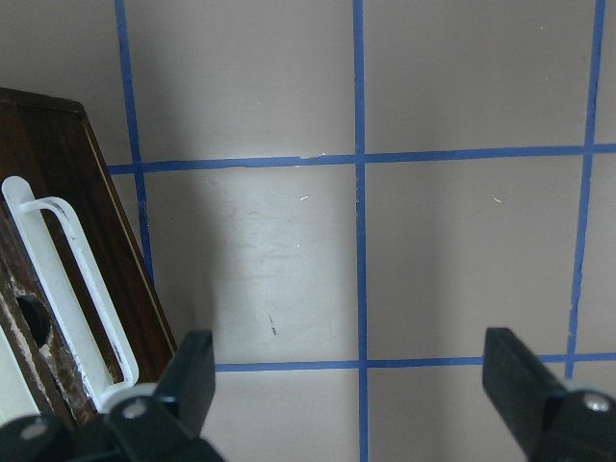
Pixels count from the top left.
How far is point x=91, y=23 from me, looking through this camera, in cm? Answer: 44.9cm.
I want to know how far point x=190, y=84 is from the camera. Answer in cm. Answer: 45.9cm.
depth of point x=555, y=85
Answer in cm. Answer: 45.3cm.
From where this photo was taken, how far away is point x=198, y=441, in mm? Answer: 82mm.
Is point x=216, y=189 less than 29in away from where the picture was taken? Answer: Yes.
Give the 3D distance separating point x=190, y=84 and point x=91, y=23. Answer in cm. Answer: 11.2cm.
